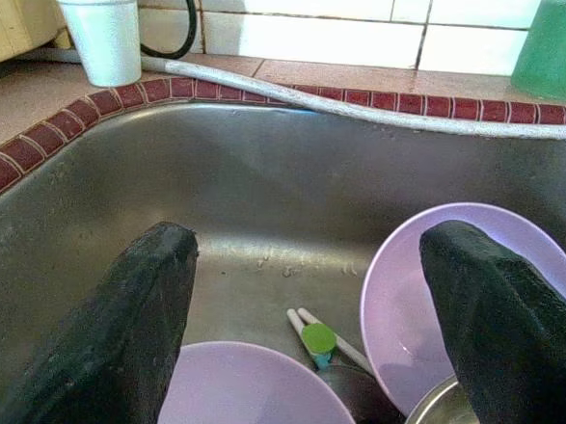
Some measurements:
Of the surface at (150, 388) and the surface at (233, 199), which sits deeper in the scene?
The surface at (233, 199).
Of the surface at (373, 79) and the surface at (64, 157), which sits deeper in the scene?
The surface at (373, 79).
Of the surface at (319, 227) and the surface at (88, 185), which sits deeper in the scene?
The surface at (319, 227).
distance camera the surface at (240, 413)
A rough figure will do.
21cm.
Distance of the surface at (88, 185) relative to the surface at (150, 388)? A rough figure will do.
22cm.
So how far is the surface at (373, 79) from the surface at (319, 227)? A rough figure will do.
13cm.
